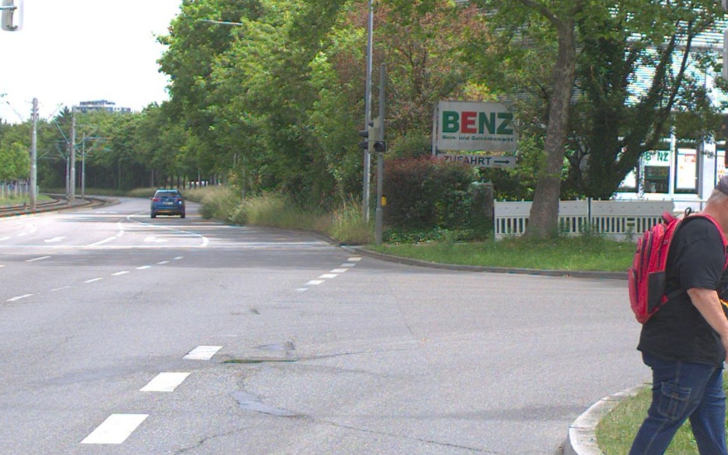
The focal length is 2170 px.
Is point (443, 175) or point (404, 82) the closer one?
point (443, 175)

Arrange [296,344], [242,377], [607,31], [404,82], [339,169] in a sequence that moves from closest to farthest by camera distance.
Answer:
[242,377] < [296,344] < [607,31] < [404,82] < [339,169]

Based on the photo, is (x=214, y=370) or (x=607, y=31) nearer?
(x=214, y=370)

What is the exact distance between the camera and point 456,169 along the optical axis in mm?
53827

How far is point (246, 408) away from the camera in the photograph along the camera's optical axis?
14.8m

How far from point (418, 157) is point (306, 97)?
15373 millimetres

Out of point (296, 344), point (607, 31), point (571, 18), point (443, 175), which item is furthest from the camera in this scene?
point (443, 175)

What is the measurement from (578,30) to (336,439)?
34.4 meters

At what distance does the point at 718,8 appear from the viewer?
45.0 meters

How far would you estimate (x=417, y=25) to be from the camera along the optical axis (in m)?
58.0

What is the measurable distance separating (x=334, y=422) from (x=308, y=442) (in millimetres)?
1110

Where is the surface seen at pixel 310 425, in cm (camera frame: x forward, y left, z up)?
(1401, 34, -127)

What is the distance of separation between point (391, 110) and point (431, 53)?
340 centimetres

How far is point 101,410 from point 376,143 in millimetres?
45477

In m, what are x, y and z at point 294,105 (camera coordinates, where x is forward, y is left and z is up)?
(71.78, 2.31, 4.02)

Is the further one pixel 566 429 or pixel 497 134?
pixel 497 134

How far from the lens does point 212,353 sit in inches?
754

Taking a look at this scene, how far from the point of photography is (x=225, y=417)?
46.9 ft

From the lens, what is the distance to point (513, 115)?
55190mm

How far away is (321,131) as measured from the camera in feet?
216

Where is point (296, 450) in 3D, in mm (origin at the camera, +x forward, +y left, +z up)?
(12656, 397, -1289)

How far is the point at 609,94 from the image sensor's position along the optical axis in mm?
53538

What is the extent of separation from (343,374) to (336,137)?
47563 mm
